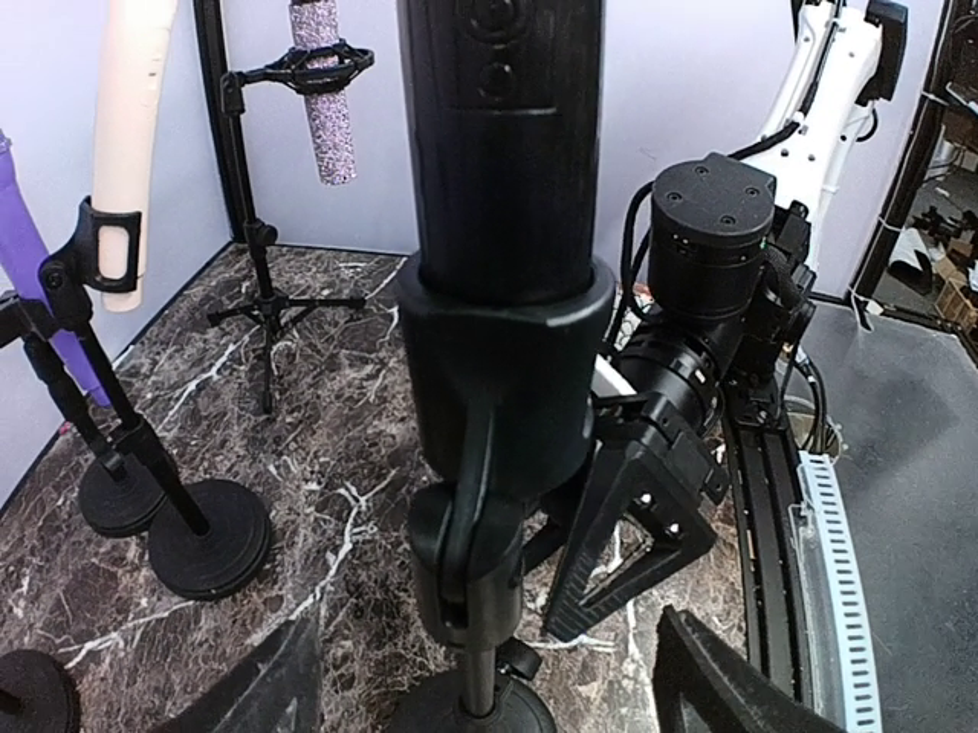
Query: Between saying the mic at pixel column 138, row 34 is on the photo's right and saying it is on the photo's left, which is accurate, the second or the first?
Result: the second
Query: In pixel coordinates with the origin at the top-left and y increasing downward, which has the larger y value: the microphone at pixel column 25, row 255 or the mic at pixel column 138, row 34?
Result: the microphone
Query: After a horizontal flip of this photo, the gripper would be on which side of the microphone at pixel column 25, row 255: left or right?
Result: left
